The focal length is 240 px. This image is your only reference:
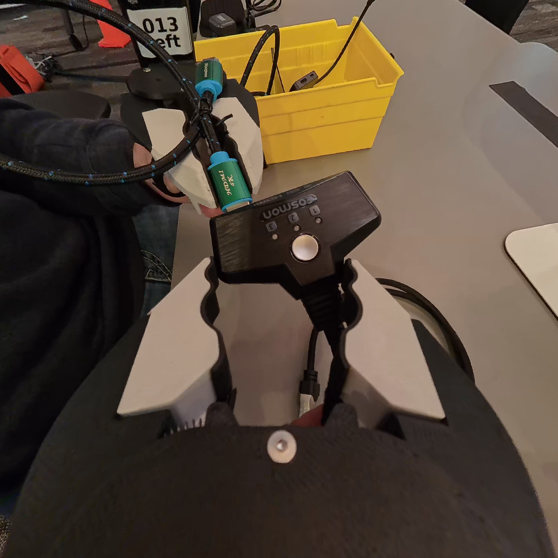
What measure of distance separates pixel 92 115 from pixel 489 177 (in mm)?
592

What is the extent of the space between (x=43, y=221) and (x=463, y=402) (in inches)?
14.52

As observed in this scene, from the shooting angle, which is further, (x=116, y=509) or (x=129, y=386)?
(x=129, y=386)

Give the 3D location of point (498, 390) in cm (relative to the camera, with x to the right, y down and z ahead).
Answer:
(20.1, 10.2, 21.8)

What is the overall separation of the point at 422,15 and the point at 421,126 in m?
0.509

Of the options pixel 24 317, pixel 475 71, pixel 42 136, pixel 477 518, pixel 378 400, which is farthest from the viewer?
pixel 475 71

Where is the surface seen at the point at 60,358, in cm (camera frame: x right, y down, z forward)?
(-19.9, 7.3, 22.1)

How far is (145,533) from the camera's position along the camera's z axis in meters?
0.039

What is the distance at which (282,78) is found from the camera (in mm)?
454

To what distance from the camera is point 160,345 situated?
0.076 metres

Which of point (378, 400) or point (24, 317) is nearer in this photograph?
point (378, 400)

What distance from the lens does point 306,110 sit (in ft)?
1.065

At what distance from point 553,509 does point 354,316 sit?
249mm

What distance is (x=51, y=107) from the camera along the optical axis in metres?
0.378

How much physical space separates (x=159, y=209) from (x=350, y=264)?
350mm

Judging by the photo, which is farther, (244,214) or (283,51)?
(283,51)

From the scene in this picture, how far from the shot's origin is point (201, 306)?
93mm

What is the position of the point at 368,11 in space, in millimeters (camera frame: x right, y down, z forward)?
(254, -754, 687)

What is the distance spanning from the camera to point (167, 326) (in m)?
0.084

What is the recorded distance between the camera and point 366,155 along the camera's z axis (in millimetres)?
390

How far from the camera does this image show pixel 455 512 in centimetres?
4.1

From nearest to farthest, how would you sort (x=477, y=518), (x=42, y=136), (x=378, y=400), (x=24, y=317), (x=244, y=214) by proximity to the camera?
(x=477, y=518) → (x=378, y=400) → (x=244, y=214) → (x=24, y=317) → (x=42, y=136)

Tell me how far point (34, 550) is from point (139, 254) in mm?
330
